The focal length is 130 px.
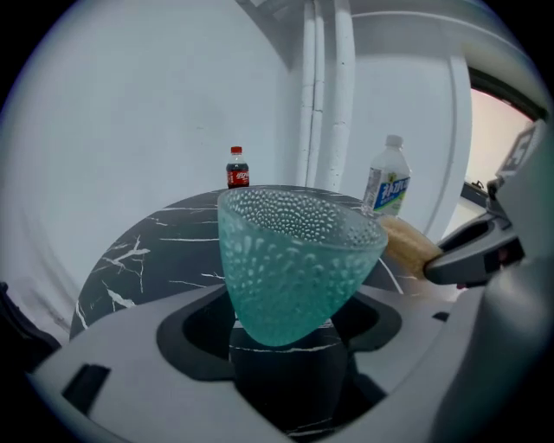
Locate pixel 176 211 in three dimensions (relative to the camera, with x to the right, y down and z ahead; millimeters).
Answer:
(-304, -26, 332)

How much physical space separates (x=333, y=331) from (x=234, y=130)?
83.7cm

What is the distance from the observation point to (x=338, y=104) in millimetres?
432

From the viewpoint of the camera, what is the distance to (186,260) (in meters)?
0.175

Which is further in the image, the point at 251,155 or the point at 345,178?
the point at 251,155

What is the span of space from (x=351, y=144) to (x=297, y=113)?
1.457 feet

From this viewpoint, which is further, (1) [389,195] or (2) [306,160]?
(2) [306,160]

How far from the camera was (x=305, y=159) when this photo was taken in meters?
0.654

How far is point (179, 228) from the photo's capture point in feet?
0.831

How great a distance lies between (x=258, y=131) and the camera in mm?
705

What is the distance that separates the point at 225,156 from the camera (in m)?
0.629

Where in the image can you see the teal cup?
[294, 260]

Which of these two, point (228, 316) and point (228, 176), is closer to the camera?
point (228, 316)

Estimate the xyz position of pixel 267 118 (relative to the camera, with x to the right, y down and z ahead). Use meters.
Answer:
(-0.067, -0.651, 0.713)

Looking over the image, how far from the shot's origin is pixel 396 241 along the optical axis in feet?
0.337

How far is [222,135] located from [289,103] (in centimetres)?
53.0

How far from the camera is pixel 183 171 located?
1.676ft

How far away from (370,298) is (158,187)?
72.7 cm
